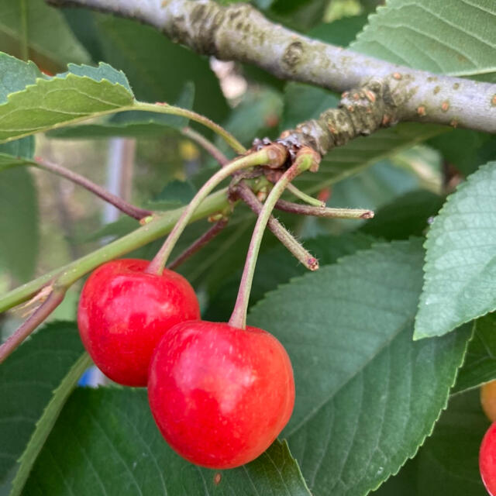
**Do you think the pair of cherries or the surface at column 459, row 348 is closer to the camera?**
The pair of cherries

**Compute the depth of the cherry stem at column 258, row 235 in camera coordinates.**
15.2 cm

**Find the distance between the surface at column 373, row 122 and the camera.**
18.3 cm

